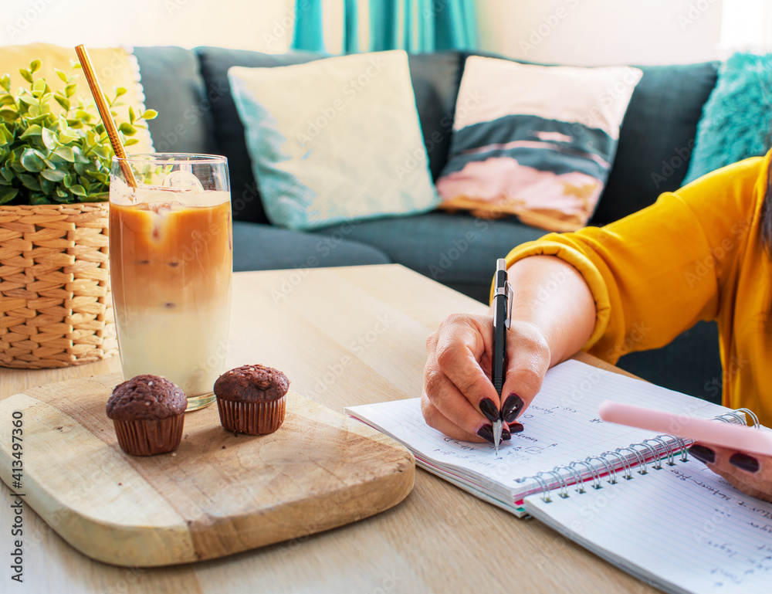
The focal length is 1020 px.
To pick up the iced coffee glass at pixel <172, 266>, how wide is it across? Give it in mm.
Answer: 78 mm
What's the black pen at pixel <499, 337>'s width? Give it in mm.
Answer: 8 mm
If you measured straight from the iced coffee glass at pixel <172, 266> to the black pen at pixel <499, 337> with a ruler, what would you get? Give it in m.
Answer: 0.22 m
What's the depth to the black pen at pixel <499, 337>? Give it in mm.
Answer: 672 mm
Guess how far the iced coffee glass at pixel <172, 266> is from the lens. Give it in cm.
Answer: 65 cm
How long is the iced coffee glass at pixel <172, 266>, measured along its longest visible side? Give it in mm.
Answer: 164 mm
